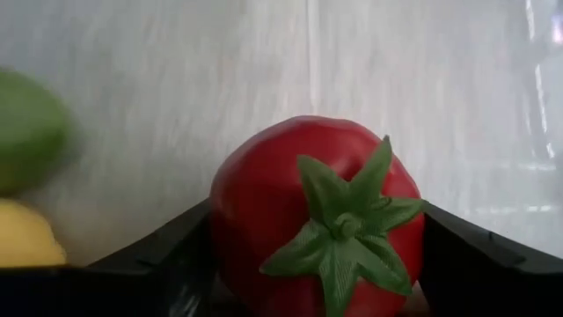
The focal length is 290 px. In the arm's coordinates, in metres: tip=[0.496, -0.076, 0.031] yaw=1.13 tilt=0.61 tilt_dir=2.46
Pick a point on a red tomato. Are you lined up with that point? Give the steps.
Red tomato: at (318, 221)
Where the gripper would land if lowered straight down: (311, 209)
Offset right in the image ≈ -0.009 m, ignoring height (the point only appears right of the landing spot because of the viewpoint)
Offset up in the image ≈ -0.005 m
Image right, in the arm's axes = (cos(yaw), sin(yaw)) = (cos(1.13), sin(1.13)) = (0.427, 0.904)
Image up, in the arm's axes = (-sin(yaw), cos(yaw)) = (-0.904, 0.427)
Move = offset right * image right + offset up * image up = -0.009 * (0.427, 0.904) + (-0.005) * (-0.904, 0.427) = (0.001, -0.010) m
New position = tip + move = (0.496, -0.076) + (0.001, -0.010) = (0.497, -0.086) m
Distance to move = sqrt(0.001^2 + (-0.010)^2) = 0.010 m
Lined up (within 0.02 m)? 0.010 < 0.02, so yes
